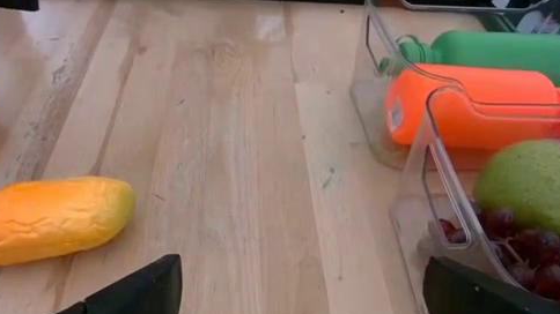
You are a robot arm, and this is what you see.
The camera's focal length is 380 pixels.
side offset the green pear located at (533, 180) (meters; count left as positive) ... -0.179
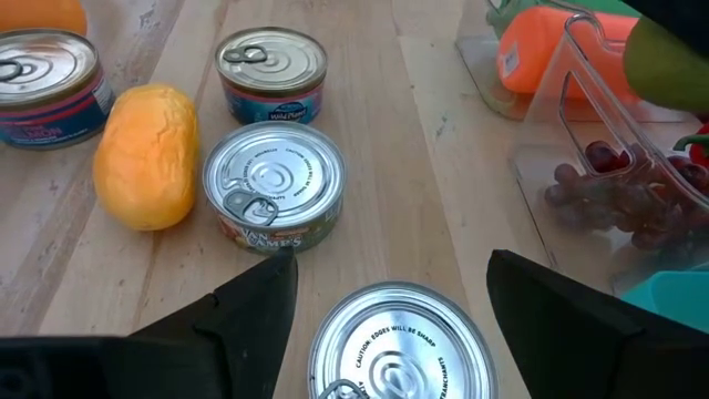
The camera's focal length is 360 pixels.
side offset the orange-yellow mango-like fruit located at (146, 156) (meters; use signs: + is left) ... 0.129
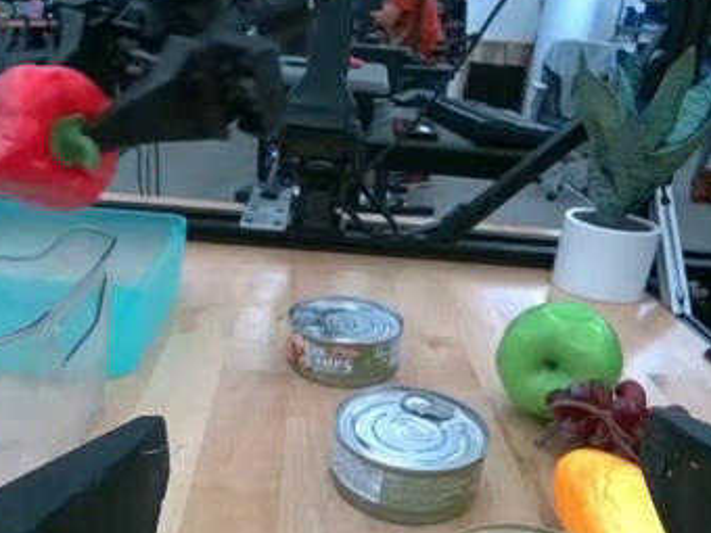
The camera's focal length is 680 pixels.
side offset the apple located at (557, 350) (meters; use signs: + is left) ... -0.128
